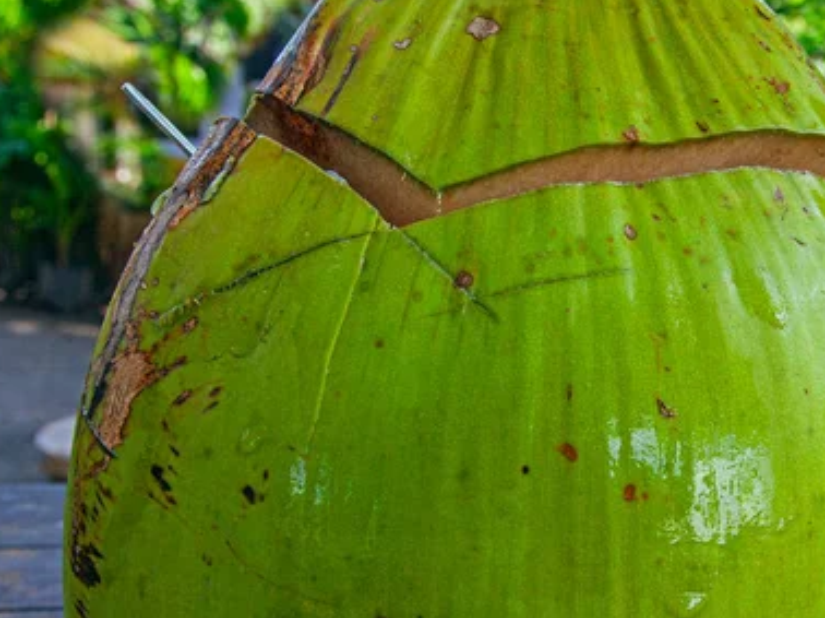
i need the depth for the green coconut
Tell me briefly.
Measured from the camera, the green coconut is 35.7 cm away.
